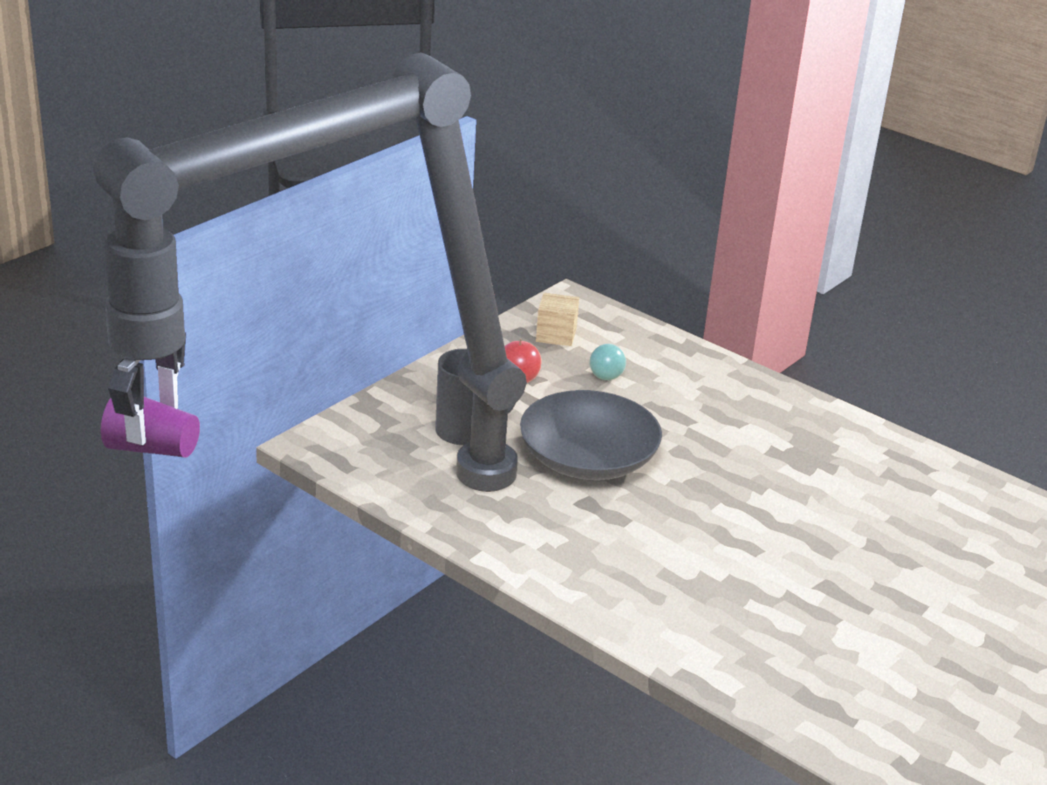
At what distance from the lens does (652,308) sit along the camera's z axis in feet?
13.558

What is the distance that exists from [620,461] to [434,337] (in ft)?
2.308

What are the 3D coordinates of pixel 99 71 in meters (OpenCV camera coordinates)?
(-1.399, -1.060, 5.252)

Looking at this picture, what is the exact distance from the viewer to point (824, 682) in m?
1.869

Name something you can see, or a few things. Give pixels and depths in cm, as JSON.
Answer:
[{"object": "bowl", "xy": [591, 433], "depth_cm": 227.0}, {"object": "block", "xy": [557, 319], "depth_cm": 246.0}]

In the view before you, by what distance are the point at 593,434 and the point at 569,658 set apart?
84.0 cm

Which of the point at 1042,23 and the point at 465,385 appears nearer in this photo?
the point at 465,385

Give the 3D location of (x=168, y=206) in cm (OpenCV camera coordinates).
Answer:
(-36.6, -19.2, 164.3)

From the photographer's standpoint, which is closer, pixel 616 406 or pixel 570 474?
pixel 570 474

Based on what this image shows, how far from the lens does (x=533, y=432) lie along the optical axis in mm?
2232

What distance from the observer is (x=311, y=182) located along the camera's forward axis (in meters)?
2.432

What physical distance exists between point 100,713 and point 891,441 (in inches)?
57.01

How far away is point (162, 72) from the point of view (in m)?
5.273

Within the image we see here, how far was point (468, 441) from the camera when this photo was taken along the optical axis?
223.3 centimetres

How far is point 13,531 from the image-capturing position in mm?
3201

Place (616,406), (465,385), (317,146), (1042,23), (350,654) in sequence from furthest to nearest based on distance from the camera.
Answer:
(1042,23), (350,654), (616,406), (465,385), (317,146)

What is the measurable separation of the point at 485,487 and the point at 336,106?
61.6 centimetres

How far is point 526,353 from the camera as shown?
7.694ft
